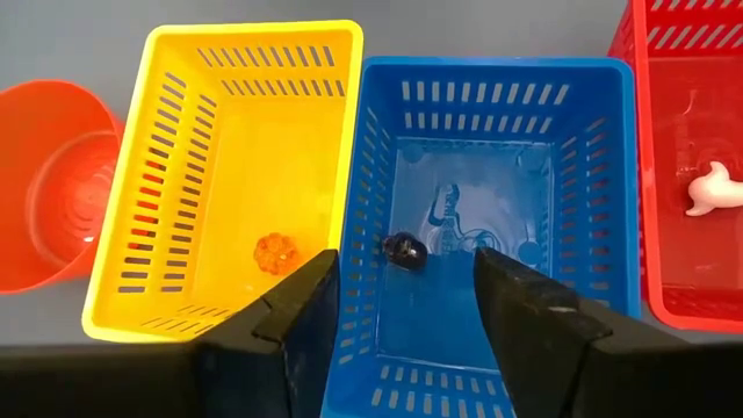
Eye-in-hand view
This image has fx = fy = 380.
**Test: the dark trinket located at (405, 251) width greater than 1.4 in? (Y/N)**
N.

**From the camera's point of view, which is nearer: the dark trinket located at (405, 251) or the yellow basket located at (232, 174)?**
The dark trinket.

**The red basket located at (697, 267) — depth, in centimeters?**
17.9 cm.

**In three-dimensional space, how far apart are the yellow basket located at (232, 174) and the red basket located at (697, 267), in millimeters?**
251 mm.

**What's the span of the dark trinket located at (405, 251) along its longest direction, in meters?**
0.024 m.

